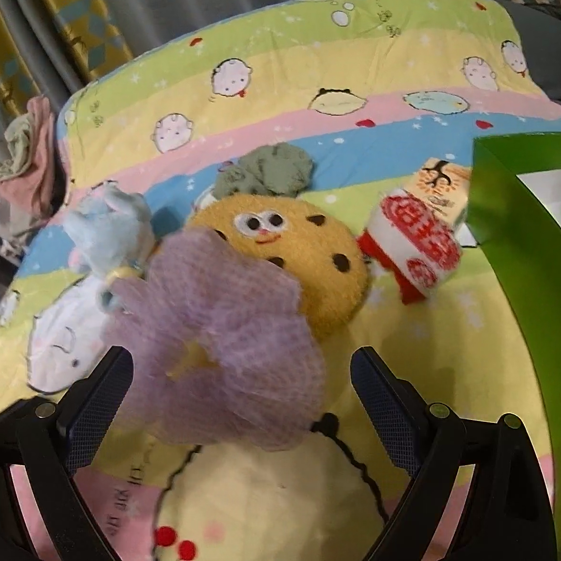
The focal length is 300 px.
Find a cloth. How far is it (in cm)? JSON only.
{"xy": [282, 168], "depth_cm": 25.4}
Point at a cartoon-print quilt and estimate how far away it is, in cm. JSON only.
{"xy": [385, 77], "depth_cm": 36.4}
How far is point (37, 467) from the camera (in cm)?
4.3
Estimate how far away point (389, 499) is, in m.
0.094
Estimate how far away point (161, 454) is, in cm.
15.3
